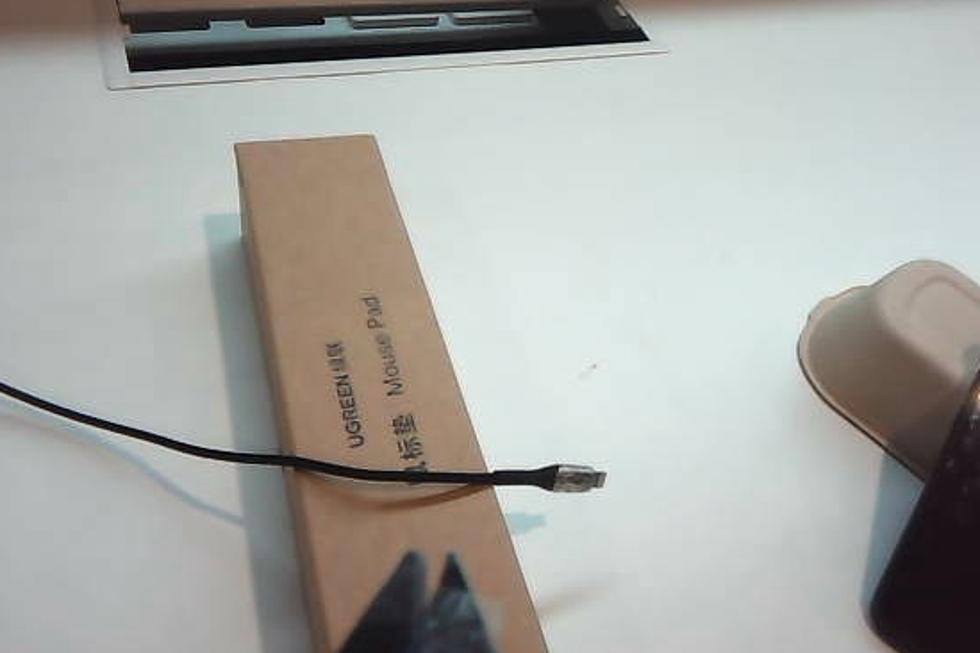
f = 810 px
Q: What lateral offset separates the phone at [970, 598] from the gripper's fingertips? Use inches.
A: 8.1 inches right to line up with the phone at [970, 598].
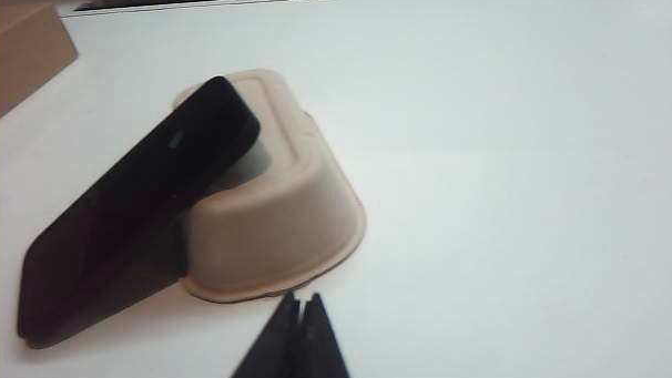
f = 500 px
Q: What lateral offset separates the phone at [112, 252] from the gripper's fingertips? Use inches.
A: 4.5 inches left to line up with the phone at [112, 252].
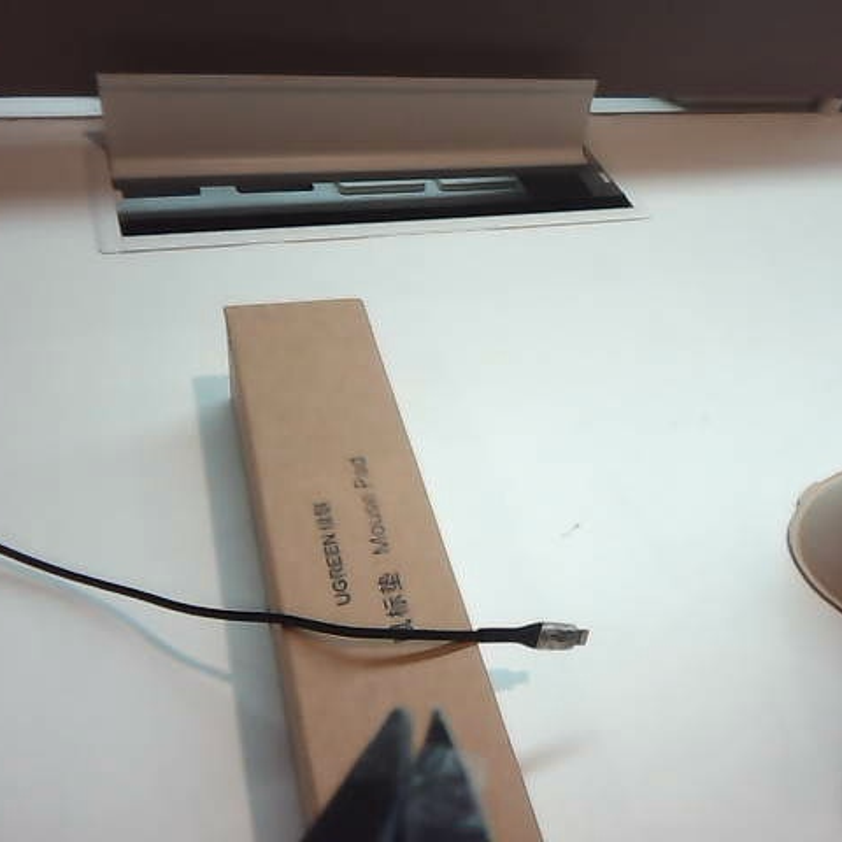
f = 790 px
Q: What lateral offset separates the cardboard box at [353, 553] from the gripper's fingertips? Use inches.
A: 1.8 inches left to line up with the cardboard box at [353, 553].
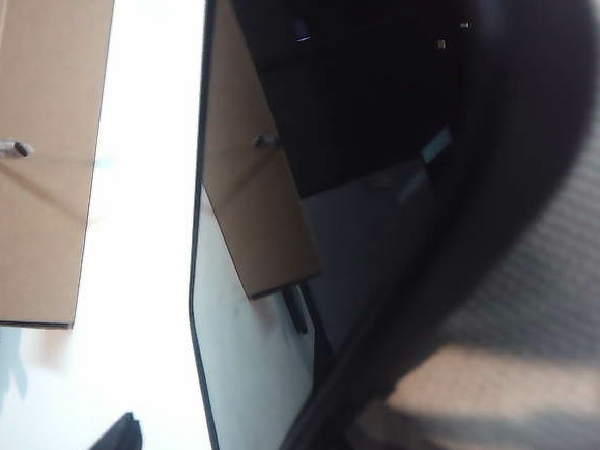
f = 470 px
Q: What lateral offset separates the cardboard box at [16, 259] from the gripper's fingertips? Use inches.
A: 6.1 inches left to line up with the cardboard box at [16, 259].
